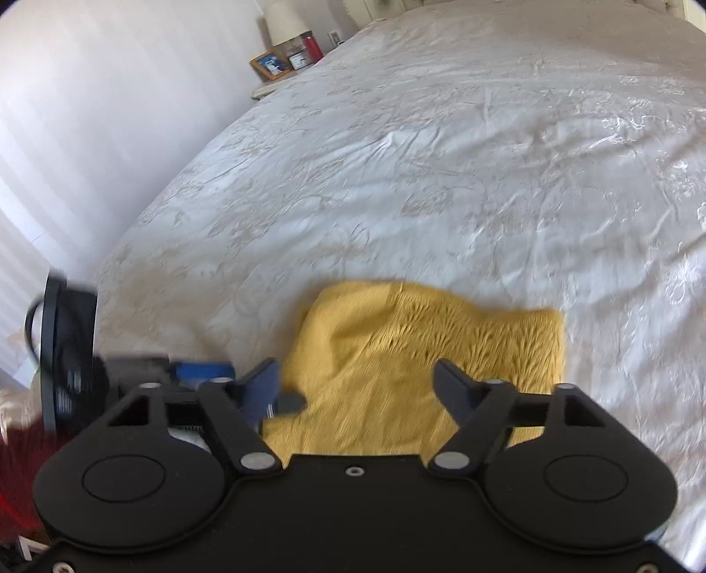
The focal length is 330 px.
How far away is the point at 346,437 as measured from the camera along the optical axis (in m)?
0.205

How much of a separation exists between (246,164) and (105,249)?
2.913 ft

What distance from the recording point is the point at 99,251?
973 mm

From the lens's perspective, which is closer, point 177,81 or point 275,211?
point 275,211

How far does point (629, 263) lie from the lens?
7.63 inches

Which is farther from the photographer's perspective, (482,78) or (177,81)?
(177,81)

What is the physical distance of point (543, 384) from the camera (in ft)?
0.558

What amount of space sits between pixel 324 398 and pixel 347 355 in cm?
3.6

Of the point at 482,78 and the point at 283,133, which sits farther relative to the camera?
the point at 283,133

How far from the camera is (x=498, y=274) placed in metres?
0.240

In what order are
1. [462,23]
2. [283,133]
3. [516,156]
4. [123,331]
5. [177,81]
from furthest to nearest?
[177,81] → [462,23] → [283,133] → [123,331] → [516,156]

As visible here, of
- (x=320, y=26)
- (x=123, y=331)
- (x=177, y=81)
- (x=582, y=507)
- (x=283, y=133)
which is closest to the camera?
(x=582, y=507)

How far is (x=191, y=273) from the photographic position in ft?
1.325

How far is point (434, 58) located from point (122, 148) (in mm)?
1157

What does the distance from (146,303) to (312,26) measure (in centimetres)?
165.8

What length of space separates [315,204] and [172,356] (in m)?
0.245

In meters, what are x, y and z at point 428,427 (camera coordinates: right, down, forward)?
(0.045, 0.087, 0.190)

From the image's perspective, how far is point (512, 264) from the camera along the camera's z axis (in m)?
0.239

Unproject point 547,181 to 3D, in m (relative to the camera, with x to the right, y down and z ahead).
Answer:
(0.192, -0.109, 0.277)

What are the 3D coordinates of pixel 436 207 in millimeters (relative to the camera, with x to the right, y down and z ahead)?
(78, -81, 308)

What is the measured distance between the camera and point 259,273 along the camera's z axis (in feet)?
1.130

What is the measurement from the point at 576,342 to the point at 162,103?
1.543 metres

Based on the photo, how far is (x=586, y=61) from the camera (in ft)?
1.434
